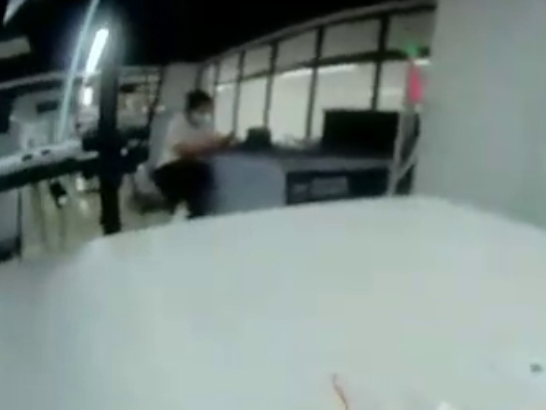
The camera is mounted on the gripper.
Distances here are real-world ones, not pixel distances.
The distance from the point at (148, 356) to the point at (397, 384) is 16 cm.
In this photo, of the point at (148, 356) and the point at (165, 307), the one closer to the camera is the point at (148, 356).
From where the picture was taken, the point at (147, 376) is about 19 cm away.
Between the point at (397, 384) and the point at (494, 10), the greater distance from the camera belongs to the point at (494, 10).
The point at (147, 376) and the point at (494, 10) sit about 284 cm from each other.
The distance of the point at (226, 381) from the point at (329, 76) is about 410 cm.
